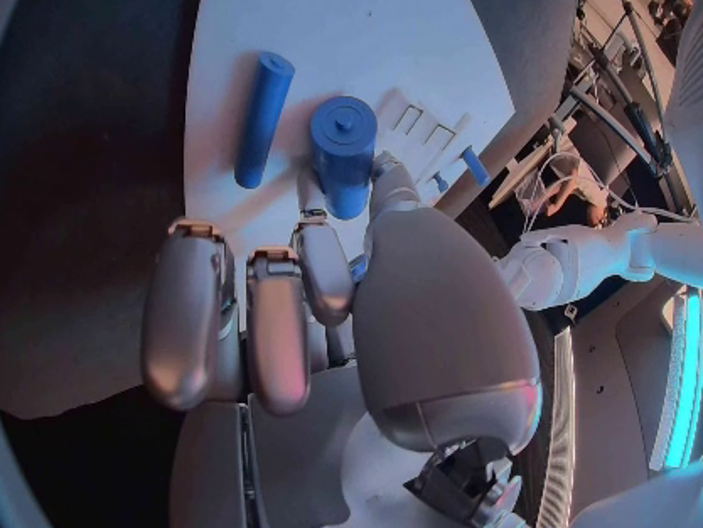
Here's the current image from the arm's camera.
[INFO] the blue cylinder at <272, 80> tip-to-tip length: 49 mm.
